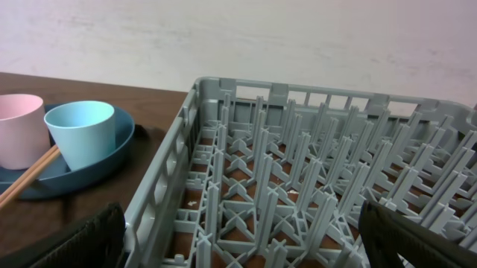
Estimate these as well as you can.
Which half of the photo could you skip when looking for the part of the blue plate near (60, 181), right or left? Right.
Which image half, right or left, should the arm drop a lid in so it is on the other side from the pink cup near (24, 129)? Right.
